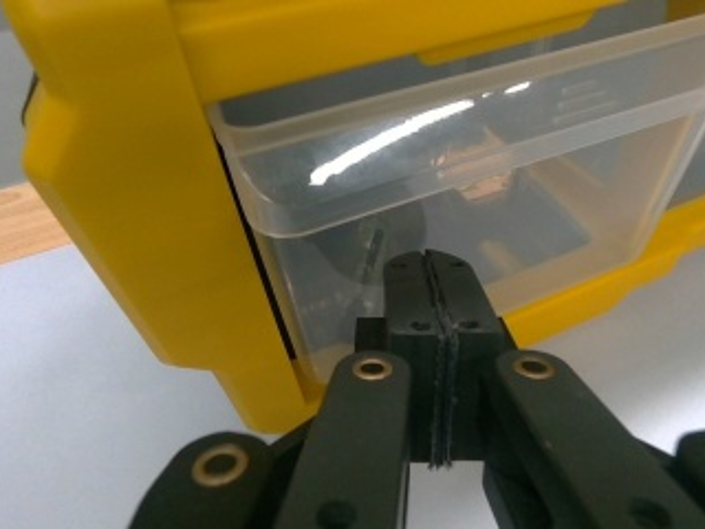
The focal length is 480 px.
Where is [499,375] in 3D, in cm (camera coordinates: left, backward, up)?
(-2.2, -6.9, -1.6)

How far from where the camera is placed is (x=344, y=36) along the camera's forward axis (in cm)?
7.3

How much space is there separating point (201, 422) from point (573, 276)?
0.13m

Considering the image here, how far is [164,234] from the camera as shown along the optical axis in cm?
7.6

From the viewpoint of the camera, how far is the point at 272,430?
116 millimetres

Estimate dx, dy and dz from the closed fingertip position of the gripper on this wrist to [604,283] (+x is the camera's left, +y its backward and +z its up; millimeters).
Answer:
(-67, -38, 1)

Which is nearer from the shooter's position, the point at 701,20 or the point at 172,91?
the point at 172,91

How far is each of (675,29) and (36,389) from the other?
0.21 metres

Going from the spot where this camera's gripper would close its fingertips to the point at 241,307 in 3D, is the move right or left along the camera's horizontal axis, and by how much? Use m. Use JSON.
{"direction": "left", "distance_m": 0.036}

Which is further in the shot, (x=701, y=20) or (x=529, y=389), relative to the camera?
(x=701, y=20)

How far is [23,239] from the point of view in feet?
0.84

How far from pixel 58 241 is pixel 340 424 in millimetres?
246

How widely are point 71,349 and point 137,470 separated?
0.06 metres

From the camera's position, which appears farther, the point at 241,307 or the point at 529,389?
the point at 241,307

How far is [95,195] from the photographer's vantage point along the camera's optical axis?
0.223ft

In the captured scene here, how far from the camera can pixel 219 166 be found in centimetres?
7.3

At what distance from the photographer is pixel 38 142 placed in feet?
0.21

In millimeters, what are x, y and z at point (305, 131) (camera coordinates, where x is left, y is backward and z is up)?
(6, -62, 17)

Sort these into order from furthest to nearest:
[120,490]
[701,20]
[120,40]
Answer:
[120,490] → [701,20] → [120,40]

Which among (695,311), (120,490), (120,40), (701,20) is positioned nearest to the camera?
(120,40)

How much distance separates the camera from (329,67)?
7.3 cm

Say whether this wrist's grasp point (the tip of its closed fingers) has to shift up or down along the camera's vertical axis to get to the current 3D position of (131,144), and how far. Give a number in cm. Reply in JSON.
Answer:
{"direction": "up", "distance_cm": 2.4}

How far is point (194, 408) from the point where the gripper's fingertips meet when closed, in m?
0.09

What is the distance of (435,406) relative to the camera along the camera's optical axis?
0.255 feet

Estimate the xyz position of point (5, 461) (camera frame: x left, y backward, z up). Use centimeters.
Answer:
(10.9, -15.3, -6.2)
